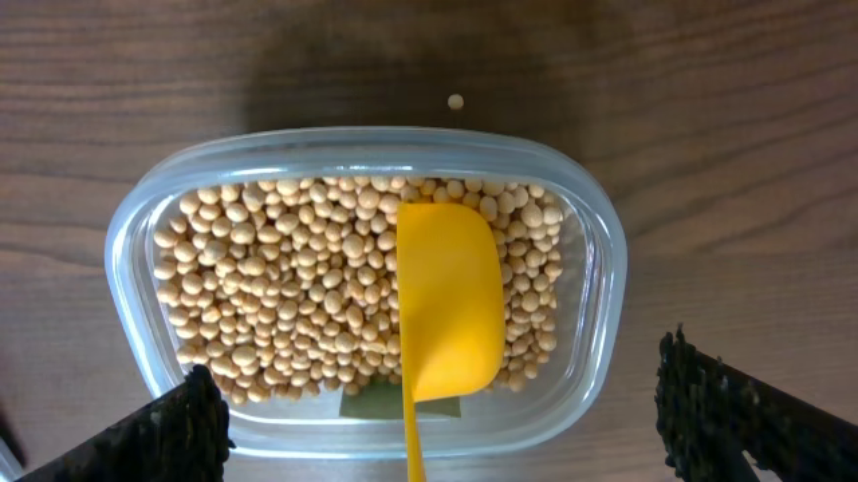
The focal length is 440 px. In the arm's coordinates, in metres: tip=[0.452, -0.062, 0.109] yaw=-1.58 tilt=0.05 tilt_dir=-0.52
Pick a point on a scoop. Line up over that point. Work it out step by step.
Scoop: pixel (449, 289)
Going straight down, the gripper lands at: (422, 306)
Offset right in the picture ≈ 0.009 m
Offset up in the picture ≈ 0.003 m
Picture right, in the arm's axes = (cos(yaw), sin(yaw)) = (cos(-1.58), sin(-1.58)) = (-0.009, -1.000)
Picture up, in the arm's axes = (-sin(yaw), cos(yaw)) = (1.000, -0.009)
Move = offset right × picture right + offset up × picture up = 0.009 × (-0.009, -1.000) + 0.003 × (1.000, -0.009) = (0.003, -0.009) m
Goal = tip + move = (0.452, -0.062) + (0.003, -0.009) = (0.455, -0.071) m
Distance to move = √(0.003² + (-0.009)²) = 0.009 m
Lined up before the move (within 0.02 m)? 0.009 < 0.02, so yes
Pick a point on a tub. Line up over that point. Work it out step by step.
Tub: pixel (134, 229)
Going straight down, the gripper lands at: (422, 306)
Offset right in the picture ≈ -0.085 m
Offset up in the picture ≈ 0.021 m
Picture right, in the arm's axes = (cos(yaw), sin(yaw)) = (cos(-1.58), sin(-1.58)) = (-0.009, -1.000)
Picture up, in the arm's axes = (-sin(yaw), cos(yaw)) = (1.000, -0.009)
Move = offset right × picture right + offset up × picture up = -0.085 × (-0.009, -1.000) + 0.021 × (1.000, -0.009) = (0.022, 0.085) m
Goal = tip + move = (0.452, -0.062) + (0.022, 0.085) = (0.474, 0.023) m
Distance to move = √(0.022² + 0.085²) = 0.088 m
Lined up before the move (within 0.02 m)? 0.088 ≥ 0.02, so no
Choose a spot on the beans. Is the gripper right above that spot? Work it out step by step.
Beans: pixel (296, 295)
Going straight down, the gripper lands at: (422, 306)
Offset right in the picture ≈ -0.044 m
Offset up in the picture ≈ -0.010 m (measured in the arm's xy plane; from this camera angle, the point appears above the landing spot)
Picture right, in the arm's axes = (cos(yaw), sin(yaw)) = (cos(-1.58), sin(-1.58)) = (-0.009, -1.000)
Picture up, in the arm's axes = (-sin(yaw), cos(yaw)) = (1.000, -0.009)
Move = offset right × picture right + offset up × picture up = -0.044 × (-0.009, -1.000) + (-0.010) × (1.000, -0.009) = (-0.010, 0.044) m
Goal = tip + move = (0.452, -0.062) + (-0.010, 0.044) = (0.442, -0.018) m
Distance to move = √((-0.010)² + 0.044²) = 0.045 m
Lined up (within 0.02 m)? 0.045 ≥ 0.02, so no
